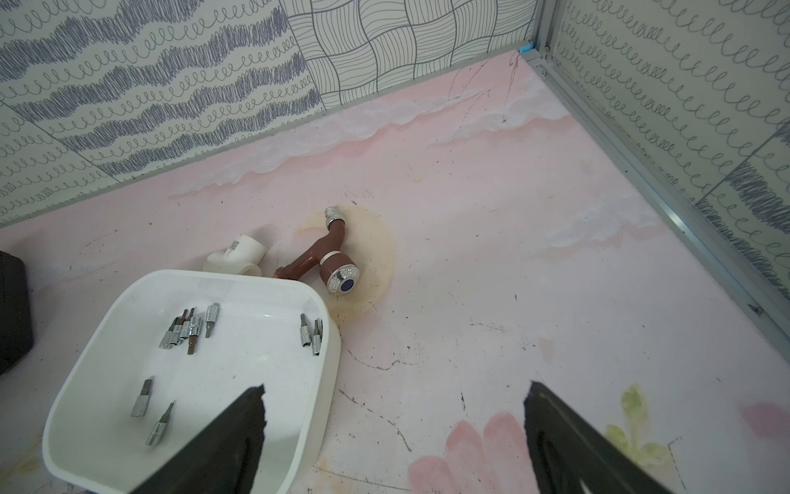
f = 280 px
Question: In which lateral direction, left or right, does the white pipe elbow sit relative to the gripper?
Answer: left

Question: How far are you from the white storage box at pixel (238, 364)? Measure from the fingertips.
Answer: 26.6 centimetres

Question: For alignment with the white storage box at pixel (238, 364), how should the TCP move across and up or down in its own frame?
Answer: left: 16.4 centimetres, down: 15.2 centimetres

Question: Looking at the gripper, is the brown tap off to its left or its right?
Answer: left

